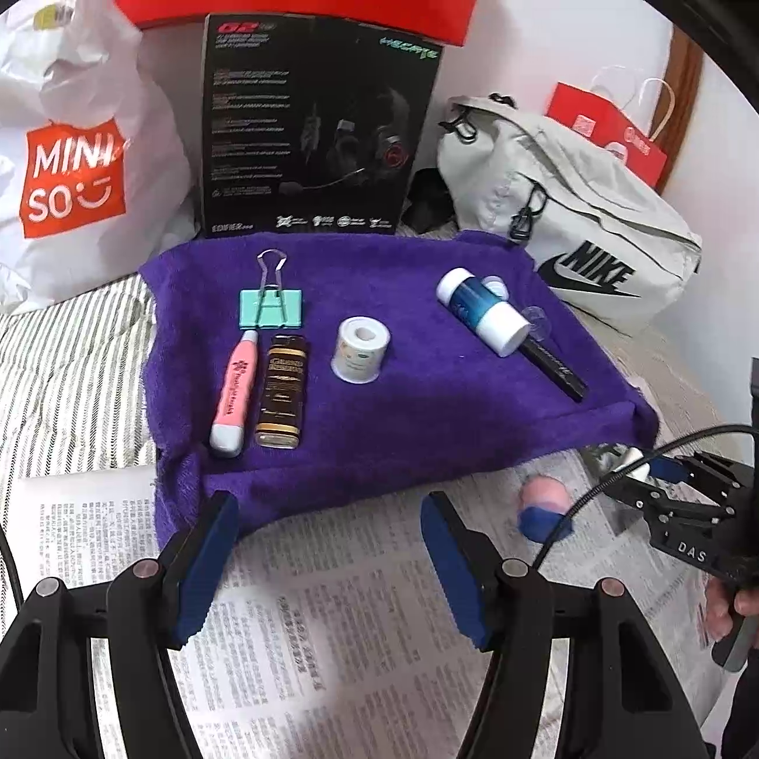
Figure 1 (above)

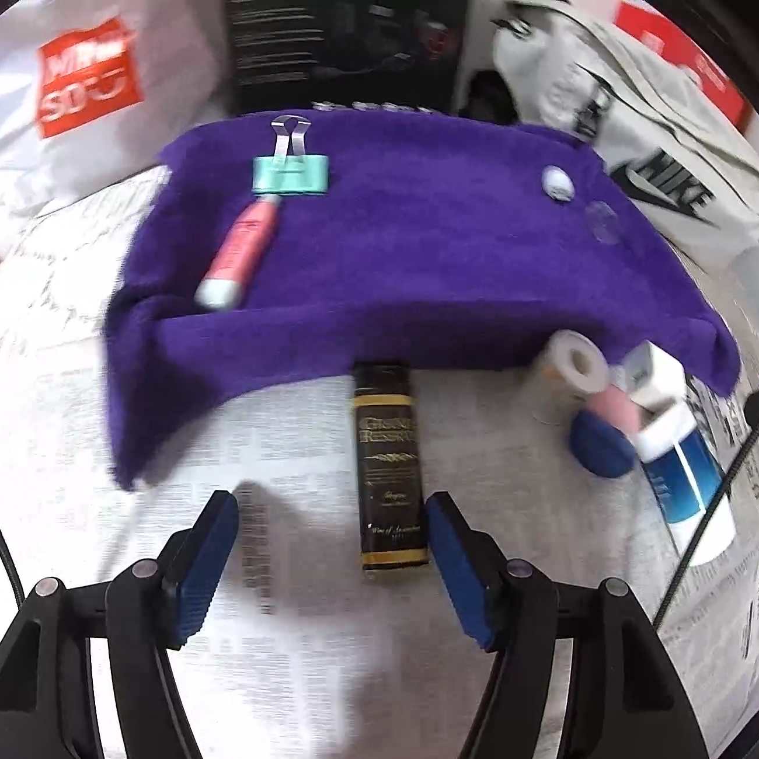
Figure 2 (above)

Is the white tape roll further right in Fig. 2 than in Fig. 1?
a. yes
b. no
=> a
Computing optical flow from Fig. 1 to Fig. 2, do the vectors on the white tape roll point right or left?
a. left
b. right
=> b
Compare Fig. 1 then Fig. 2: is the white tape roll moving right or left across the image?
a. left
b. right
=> b
